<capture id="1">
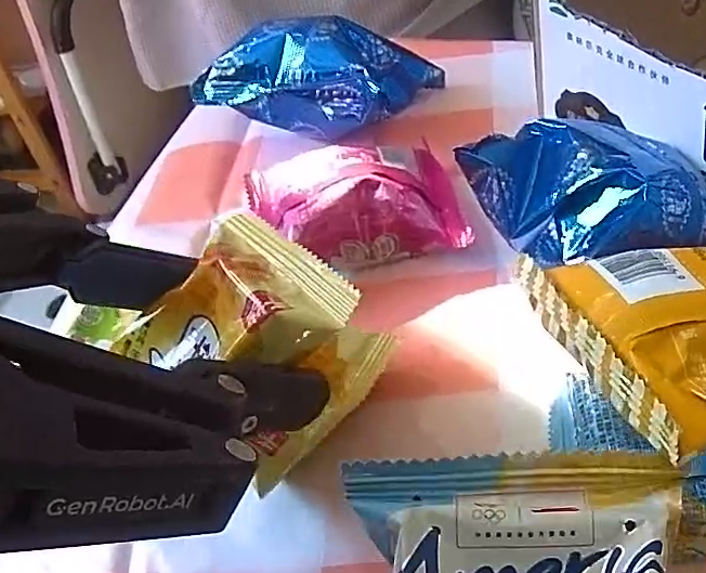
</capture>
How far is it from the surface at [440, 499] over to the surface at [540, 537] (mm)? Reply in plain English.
19 mm or so.
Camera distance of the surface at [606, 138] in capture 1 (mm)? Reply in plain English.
237 mm.
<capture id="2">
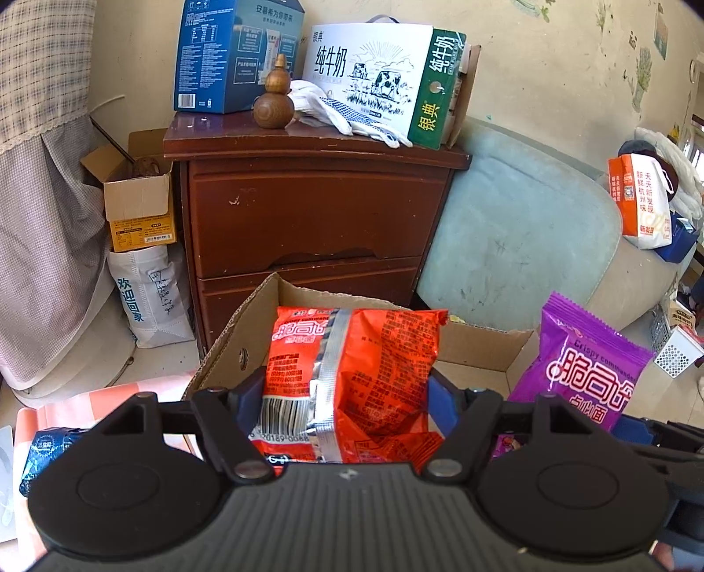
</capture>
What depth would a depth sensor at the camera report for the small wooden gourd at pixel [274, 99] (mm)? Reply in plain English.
I'd estimate 367 mm.
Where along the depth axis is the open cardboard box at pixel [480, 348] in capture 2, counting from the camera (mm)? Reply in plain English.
329 mm, roughly.
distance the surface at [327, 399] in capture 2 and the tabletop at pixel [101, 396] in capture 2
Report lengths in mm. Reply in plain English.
It comes to 263 mm.
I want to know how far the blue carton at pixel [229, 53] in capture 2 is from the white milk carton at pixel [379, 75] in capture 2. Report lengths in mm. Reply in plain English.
They're about 248 mm apart.
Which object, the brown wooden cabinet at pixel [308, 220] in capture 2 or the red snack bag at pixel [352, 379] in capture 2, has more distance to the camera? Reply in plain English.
The brown wooden cabinet is further away.
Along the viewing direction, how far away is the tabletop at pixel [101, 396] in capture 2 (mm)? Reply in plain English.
Approximately 236 mm.
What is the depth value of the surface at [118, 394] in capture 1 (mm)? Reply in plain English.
The camera is 156 mm from the surface at [118, 394] in capture 1.
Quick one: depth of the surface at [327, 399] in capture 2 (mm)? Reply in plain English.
About 114 mm from the camera.
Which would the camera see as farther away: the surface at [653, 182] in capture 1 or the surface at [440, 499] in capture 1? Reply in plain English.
The surface at [653, 182] in capture 1 sits farther back.
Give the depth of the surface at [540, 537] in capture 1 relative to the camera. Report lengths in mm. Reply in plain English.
That's 131 mm.
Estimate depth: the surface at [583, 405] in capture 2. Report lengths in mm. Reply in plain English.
Around 132 mm.
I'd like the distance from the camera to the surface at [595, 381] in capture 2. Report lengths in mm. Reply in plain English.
Approximately 131 mm.
